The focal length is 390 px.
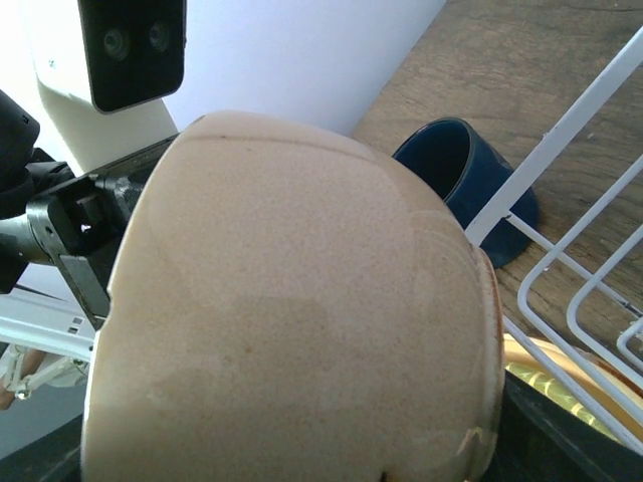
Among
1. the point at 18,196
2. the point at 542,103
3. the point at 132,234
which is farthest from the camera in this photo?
the point at 542,103

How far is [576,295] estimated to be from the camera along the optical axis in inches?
8.48

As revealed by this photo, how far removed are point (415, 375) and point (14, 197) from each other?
0.20 meters

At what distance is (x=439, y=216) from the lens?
3.04 inches

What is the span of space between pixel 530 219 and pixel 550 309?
6.5 centimetres

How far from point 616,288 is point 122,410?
25.4cm

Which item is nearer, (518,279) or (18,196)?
(18,196)

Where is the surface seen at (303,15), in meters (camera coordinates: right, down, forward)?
(-0.024, -0.342, 0.589)

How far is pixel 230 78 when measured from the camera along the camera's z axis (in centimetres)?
60.8

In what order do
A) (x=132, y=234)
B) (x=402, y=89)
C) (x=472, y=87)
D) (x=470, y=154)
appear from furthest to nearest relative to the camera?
1. (x=402, y=89)
2. (x=472, y=87)
3. (x=470, y=154)
4. (x=132, y=234)

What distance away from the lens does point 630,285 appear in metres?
0.21

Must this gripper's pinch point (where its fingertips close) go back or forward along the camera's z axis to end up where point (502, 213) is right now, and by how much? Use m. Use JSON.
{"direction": "forward", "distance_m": 0.069}

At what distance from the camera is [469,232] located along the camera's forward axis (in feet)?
0.55

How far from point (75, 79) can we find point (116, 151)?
0.087 ft

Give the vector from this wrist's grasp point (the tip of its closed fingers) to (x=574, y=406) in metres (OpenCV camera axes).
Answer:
(0.113, 0.040, 0.079)

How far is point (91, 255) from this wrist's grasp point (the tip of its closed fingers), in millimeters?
93

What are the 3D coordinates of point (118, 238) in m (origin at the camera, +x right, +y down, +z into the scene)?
(-0.075, -0.001, 0.145)

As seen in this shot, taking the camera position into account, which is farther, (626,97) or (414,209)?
(626,97)

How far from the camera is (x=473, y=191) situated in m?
0.24

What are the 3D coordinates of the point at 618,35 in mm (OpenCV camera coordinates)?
(226, -155, 293)

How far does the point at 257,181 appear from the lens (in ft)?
0.22

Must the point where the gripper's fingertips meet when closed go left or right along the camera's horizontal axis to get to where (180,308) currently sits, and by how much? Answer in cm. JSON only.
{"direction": "left", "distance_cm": 2.1}

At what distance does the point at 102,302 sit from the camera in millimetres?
142

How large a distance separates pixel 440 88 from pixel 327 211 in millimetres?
460

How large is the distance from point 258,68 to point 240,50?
37 millimetres

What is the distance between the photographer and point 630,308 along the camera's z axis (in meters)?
0.20
